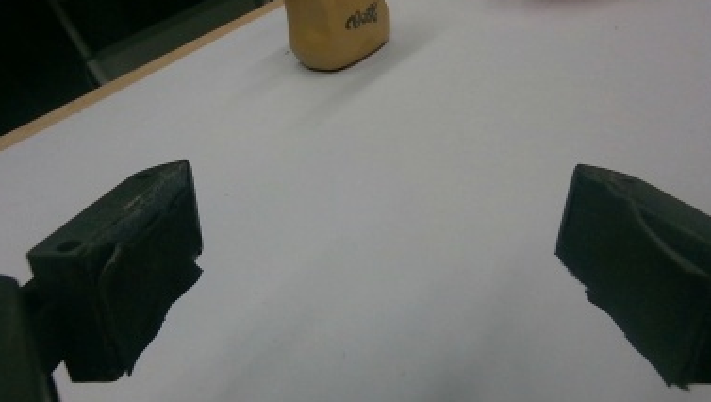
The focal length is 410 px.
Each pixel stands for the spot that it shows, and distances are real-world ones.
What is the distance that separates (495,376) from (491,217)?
0.238 feet

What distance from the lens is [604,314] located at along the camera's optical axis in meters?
0.145

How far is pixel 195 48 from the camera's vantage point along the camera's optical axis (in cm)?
46.2

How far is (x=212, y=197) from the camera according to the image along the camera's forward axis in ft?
0.782

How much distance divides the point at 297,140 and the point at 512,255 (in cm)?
15.3

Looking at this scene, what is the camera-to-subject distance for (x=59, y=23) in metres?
1.310

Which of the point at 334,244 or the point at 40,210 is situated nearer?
the point at 334,244

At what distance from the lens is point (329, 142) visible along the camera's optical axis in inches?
10.07

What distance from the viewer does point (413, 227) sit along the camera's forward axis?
7.52 inches

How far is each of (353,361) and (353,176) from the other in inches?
4.17

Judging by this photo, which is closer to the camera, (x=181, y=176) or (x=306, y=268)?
(x=181, y=176)

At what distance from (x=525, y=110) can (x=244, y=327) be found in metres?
0.193

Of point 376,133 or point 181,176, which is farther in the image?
point 376,133

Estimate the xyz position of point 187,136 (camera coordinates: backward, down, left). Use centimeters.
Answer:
(-29.9, -4.7, 12.4)

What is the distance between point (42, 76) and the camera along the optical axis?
1357 millimetres

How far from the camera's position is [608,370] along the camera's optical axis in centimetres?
13.1

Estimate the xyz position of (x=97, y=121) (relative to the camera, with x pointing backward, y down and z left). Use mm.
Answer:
(-351, -69, 225)
